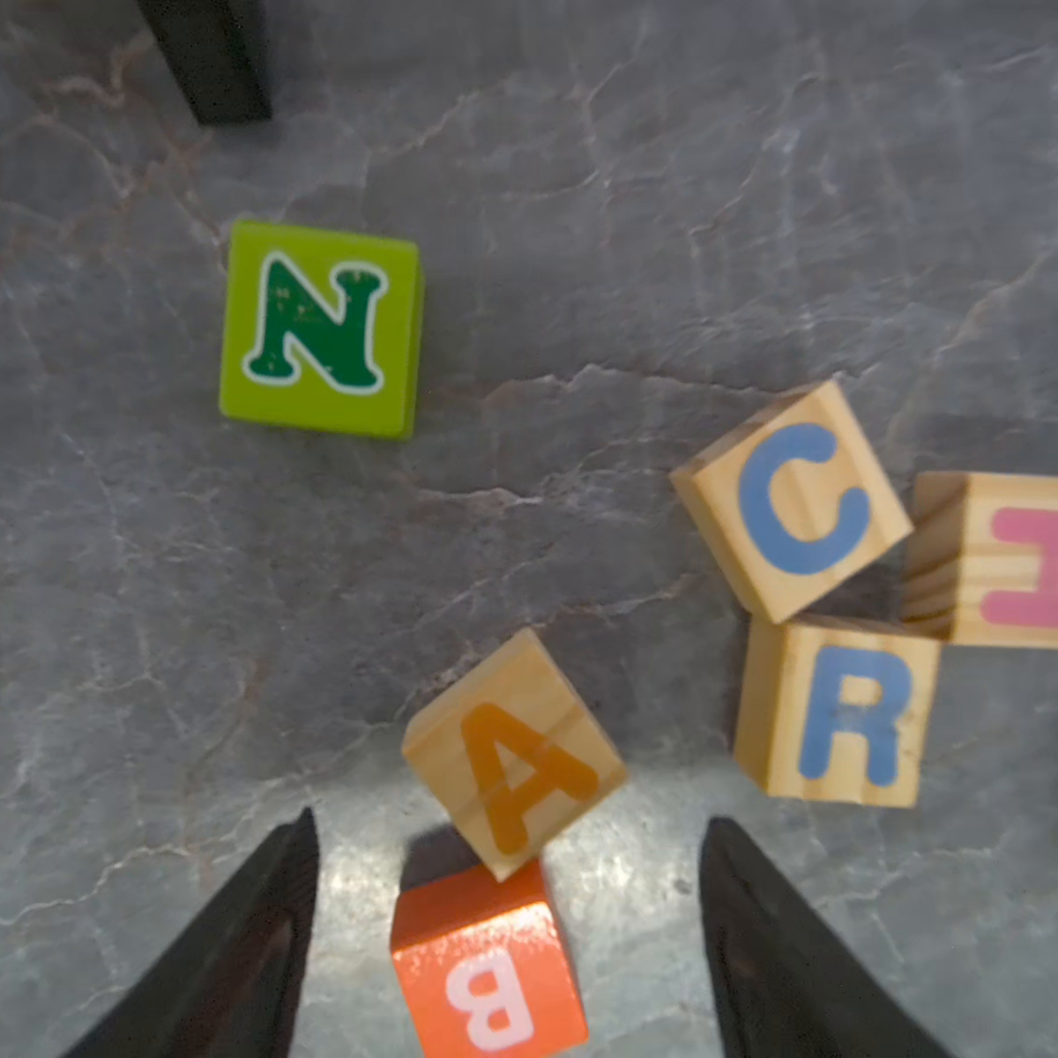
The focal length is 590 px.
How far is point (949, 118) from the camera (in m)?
0.113
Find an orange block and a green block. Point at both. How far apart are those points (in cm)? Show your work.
Orange block: at (475, 935), depth ≈ 10.6 cm
Green block: at (322, 292), depth ≈ 9.2 cm
Difference in the image plane ≈ 10.5 cm
Depth difference = 10.6 − 9.2 = 1.4 cm
Distance = √(difference in the image plane² + depth difference²) = √(10.5² + 1.4²) = 10.6 cm
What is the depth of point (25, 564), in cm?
11.1
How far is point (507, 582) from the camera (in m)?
0.115
